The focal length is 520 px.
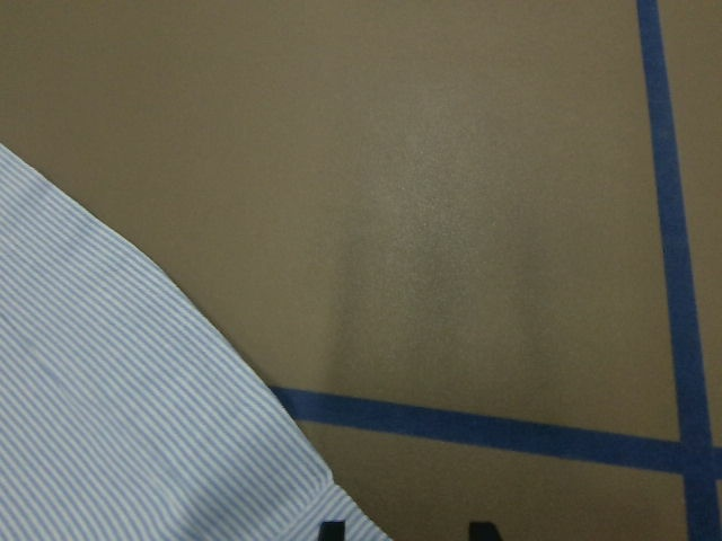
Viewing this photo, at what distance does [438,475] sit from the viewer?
0.543 ft

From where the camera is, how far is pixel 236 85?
24.0cm

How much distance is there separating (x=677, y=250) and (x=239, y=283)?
0.539 ft

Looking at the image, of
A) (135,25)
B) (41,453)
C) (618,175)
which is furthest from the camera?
(135,25)

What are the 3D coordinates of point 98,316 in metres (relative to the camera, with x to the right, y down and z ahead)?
(-0.098, 0.018, 0.193)

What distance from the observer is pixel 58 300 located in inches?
7.77

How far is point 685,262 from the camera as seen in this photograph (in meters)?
0.192

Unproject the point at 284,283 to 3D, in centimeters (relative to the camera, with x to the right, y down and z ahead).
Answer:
(-2.9, 0.6, 19.6)

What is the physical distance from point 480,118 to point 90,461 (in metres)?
0.197

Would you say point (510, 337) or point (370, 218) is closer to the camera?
point (510, 337)

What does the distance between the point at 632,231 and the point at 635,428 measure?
0.074 meters

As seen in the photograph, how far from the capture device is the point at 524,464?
165 millimetres

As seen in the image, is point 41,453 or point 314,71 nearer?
point 41,453

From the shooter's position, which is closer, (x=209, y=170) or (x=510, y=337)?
(x=510, y=337)

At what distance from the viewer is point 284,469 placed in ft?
0.553

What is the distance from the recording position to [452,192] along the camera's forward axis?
0.688 feet

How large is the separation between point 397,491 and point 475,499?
2.4 centimetres

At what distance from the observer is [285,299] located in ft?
0.635

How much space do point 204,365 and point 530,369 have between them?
0.113 meters

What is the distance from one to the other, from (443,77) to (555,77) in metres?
0.049

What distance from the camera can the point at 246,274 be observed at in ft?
0.652

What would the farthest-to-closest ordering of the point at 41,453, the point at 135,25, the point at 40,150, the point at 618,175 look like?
1. the point at 135,25
2. the point at 40,150
3. the point at 618,175
4. the point at 41,453

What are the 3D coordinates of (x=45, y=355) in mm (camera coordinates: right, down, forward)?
(-115, 31, 188)
